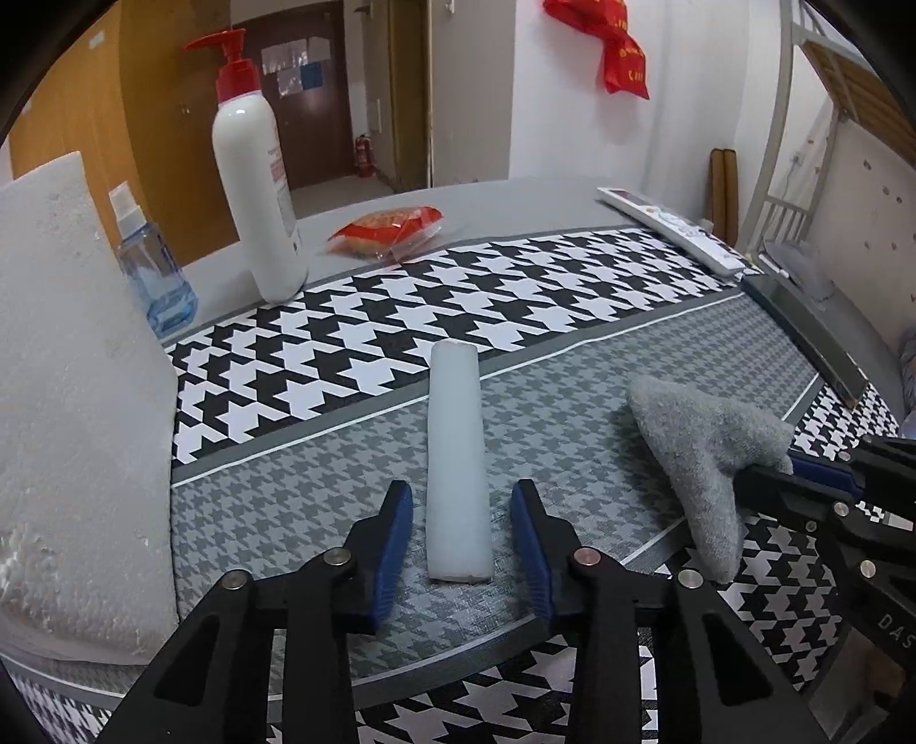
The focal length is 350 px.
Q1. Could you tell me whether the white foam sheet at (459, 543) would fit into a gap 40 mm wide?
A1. Yes

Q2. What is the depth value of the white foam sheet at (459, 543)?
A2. 10.8 cm

